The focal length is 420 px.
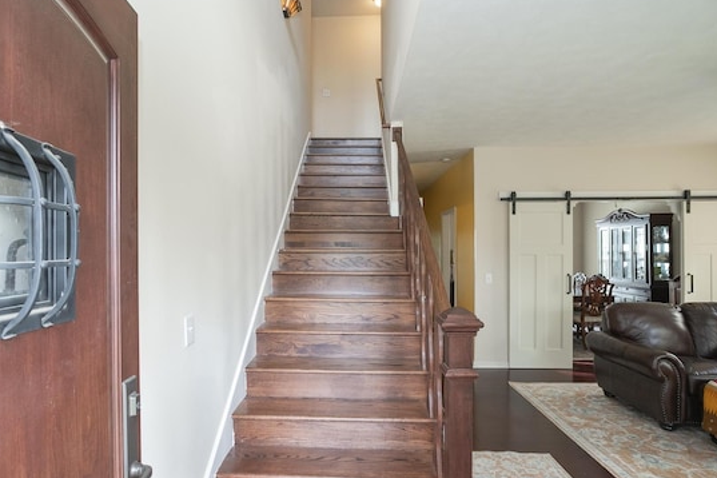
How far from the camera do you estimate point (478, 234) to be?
5.27m

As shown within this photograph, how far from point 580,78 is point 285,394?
3.04 meters

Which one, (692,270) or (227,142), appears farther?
(692,270)

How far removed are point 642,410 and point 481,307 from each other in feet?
6.41

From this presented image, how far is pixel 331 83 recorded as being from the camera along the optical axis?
7.06 metres

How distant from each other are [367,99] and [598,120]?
3.78 m

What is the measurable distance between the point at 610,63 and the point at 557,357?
11.7ft

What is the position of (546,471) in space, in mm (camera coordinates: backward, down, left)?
(-2725, 1515, -1218)

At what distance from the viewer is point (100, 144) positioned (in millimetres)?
802

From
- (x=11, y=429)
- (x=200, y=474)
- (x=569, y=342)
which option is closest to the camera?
(x=11, y=429)

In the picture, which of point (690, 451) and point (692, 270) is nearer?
point (690, 451)

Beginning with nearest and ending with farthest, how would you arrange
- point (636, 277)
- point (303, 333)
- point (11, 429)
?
point (11, 429), point (303, 333), point (636, 277)

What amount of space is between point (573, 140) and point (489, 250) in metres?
1.56

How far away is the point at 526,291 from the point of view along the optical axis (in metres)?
5.20

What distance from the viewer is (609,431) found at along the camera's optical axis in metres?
3.38

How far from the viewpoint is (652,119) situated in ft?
13.9

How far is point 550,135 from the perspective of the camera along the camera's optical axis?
15.7ft

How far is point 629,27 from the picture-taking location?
246cm

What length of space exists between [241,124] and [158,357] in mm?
1489

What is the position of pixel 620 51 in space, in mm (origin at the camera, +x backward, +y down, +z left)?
(-2775, -1182, -1649)

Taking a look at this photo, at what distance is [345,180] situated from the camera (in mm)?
4775

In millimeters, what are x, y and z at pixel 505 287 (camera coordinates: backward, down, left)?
(-5250, 608, -1807)

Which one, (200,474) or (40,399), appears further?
(200,474)
